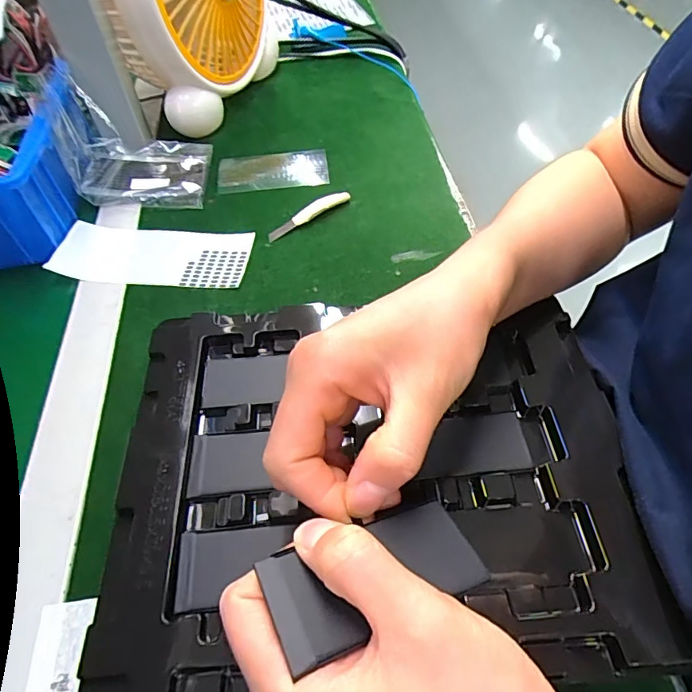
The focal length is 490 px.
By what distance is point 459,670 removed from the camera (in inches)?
5.39

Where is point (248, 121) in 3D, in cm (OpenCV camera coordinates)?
(-10.8, -24.8, 53.8)

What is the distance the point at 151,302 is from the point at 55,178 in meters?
0.144

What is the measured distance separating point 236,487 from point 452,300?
15.4 centimetres

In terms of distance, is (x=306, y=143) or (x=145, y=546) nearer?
(x=145, y=546)

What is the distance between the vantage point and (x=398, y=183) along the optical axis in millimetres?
470

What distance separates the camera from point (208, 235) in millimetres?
432

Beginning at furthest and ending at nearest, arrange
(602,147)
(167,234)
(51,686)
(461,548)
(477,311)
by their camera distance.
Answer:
(167,234) → (602,147) → (51,686) → (477,311) → (461,548)

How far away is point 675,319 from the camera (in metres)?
0.240

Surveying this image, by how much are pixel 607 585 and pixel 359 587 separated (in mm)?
145

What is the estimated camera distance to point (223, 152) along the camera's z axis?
506mm

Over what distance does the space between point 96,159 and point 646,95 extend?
0.439 m

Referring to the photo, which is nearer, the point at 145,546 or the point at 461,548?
the point at 461,548

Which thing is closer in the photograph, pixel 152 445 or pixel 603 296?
pixel 152 445

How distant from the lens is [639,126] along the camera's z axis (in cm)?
30.1

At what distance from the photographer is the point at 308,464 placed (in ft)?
0.601

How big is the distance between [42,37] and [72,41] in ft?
0.101

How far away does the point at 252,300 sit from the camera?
0.382 metres

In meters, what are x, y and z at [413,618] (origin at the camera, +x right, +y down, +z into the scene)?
(0.019, 0.078, 0.140)

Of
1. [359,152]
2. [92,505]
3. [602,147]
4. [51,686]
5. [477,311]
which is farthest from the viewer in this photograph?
[359,152]

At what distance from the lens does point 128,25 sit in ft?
1.428

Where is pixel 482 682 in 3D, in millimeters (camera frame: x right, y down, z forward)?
(39, 95, 137)

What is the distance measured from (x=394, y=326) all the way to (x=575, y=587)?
15.6 cm
